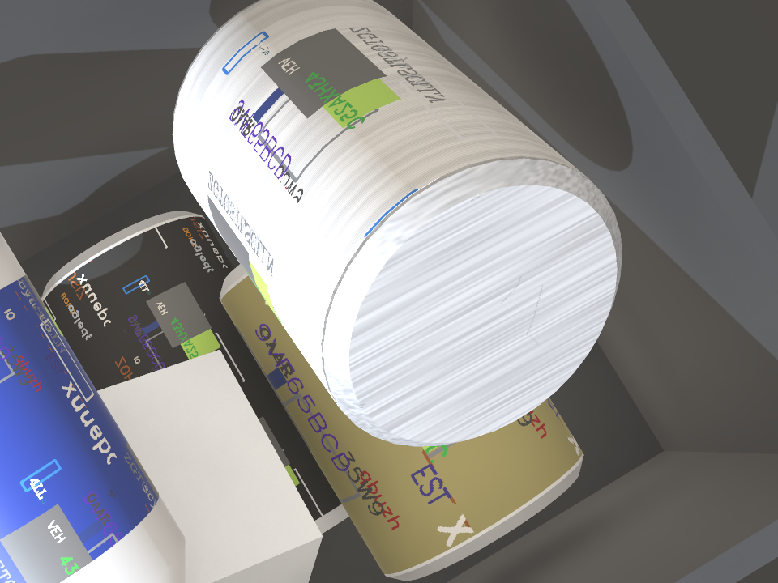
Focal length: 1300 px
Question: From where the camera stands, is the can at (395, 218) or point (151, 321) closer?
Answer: The can at (395, 218)

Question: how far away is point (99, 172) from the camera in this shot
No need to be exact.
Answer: About 45 cm

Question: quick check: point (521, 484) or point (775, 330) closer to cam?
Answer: Point (775, 330)

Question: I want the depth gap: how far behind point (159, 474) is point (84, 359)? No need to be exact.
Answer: About 8 cm

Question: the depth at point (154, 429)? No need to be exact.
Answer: About 36 cm

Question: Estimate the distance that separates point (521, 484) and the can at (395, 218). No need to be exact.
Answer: About 15 cm

